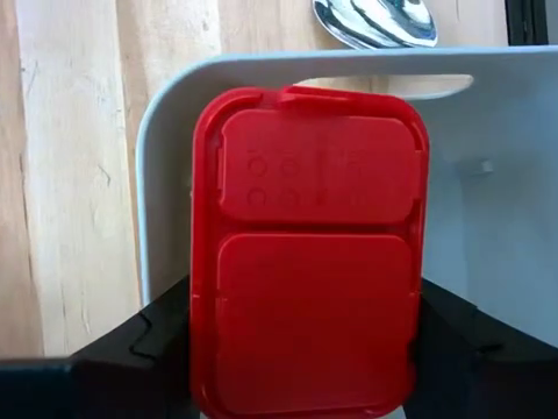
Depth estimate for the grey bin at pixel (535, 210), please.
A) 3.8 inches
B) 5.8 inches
B)
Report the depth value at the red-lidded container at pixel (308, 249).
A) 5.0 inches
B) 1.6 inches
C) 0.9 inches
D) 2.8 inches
D)
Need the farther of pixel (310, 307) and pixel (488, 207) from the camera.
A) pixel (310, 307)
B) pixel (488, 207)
B)
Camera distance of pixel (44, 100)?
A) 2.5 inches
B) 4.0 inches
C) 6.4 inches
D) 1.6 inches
C)
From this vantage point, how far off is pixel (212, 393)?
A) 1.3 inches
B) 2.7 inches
B)
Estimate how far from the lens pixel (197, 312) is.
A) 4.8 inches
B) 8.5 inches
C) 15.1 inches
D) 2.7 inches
D)
